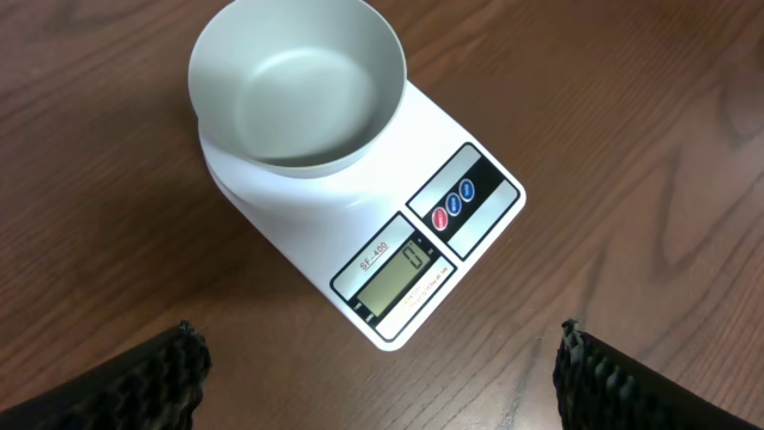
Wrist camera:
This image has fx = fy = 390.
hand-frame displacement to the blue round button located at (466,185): 0.057 m to the right, 0.030 m down and 0.184 m forward
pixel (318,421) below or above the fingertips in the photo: below
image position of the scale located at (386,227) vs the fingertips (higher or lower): higher
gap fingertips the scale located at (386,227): 0.165 m
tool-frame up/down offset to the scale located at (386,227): 0.049 m down
